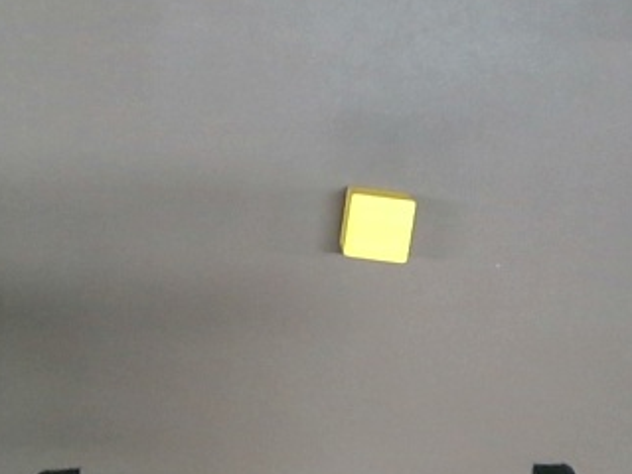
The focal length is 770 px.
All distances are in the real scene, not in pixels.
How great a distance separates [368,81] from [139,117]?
18.4cm

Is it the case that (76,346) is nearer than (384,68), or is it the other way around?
(384,68)

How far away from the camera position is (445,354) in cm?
65.2

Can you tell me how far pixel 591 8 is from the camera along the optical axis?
1.947 feet

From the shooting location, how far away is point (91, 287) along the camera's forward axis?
639 mm

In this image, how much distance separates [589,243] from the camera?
633mm

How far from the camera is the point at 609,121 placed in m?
0.61

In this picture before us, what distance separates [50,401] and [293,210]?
0.857 feet

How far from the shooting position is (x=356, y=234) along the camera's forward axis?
586 millimetres

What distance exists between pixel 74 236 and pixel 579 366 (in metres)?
0.44

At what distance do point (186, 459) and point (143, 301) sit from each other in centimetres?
14.4

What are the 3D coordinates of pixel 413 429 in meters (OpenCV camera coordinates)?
(0.085, 0.166, 0.666)

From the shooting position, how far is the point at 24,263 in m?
0.63

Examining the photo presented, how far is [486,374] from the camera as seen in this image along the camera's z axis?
0.66m

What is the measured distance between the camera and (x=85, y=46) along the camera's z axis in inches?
23.59

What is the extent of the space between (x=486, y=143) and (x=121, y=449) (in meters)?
0.40

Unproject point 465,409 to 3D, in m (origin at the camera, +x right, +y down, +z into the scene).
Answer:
(0.130, 0.149, 0.663)

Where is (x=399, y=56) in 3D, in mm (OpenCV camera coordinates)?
(67, -144, 601)

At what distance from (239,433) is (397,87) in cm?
32.1

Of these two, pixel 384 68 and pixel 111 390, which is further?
pixel 111 390
